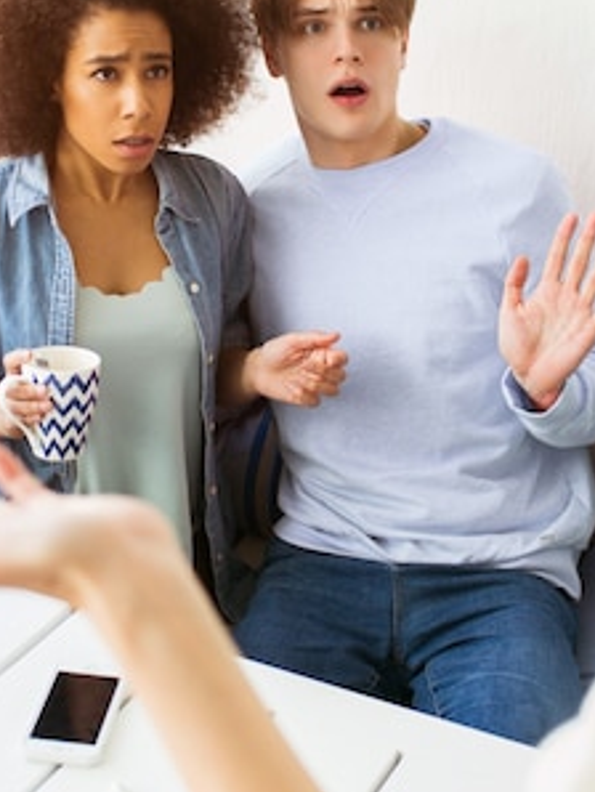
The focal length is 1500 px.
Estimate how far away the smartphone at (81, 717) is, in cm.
132.5
